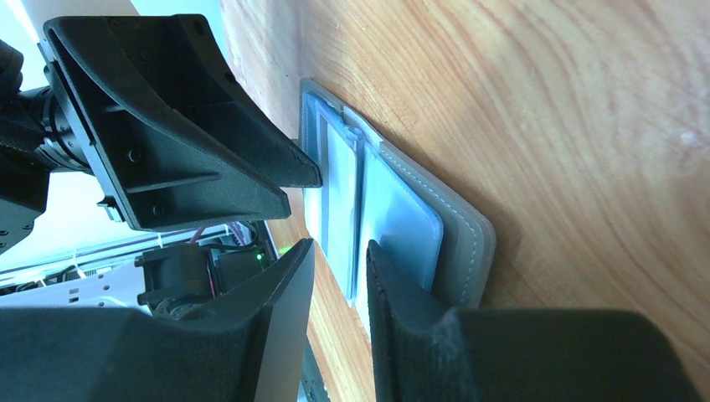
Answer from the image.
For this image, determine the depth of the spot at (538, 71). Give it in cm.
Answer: 7.5
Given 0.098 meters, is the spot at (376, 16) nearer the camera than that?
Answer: No
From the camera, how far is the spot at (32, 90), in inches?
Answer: 8.4
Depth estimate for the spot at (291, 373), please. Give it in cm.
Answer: 9.8
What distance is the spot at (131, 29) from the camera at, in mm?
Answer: 181
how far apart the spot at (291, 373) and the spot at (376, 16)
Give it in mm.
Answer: 120
